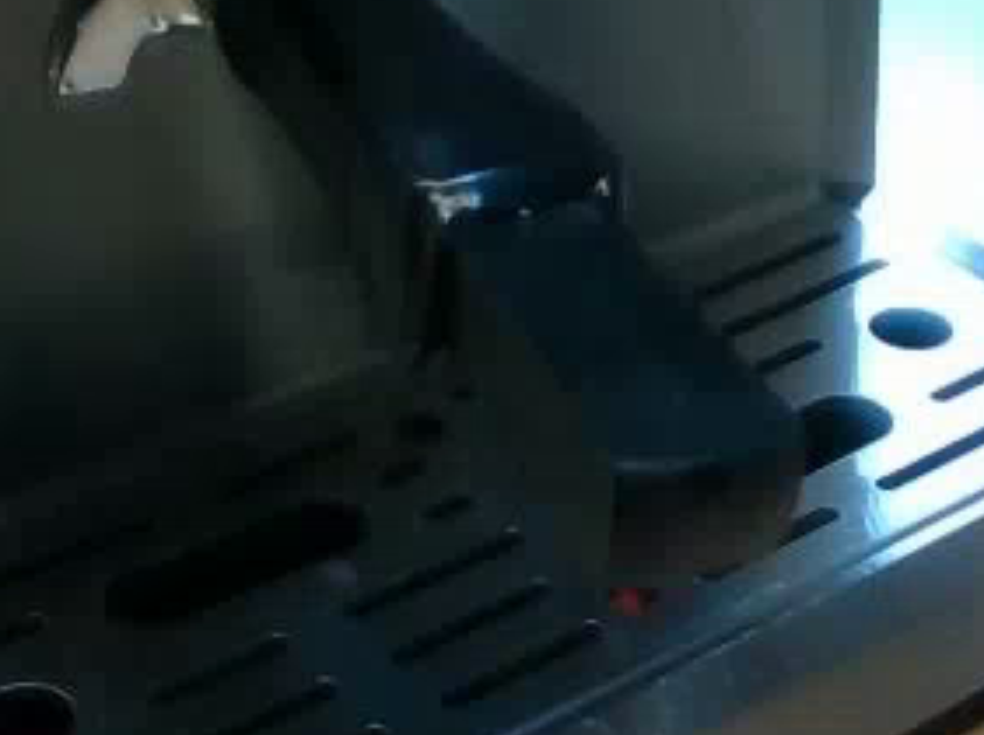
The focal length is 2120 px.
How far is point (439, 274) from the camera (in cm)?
22.2
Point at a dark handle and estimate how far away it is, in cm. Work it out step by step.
Position in the image: (474, 187)
Opposite edges: (376, 299), (605, 142)
Span in pixels = √((605 − 376)² + (299 − 142)²) = 278 px
True span ≈ 3.0 cm
Depth = focal length × true span ÷ span in pixels = 2120 × 3.0 ÷ 278 = 22.9 cm
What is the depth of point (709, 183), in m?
0.49
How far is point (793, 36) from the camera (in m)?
0.49
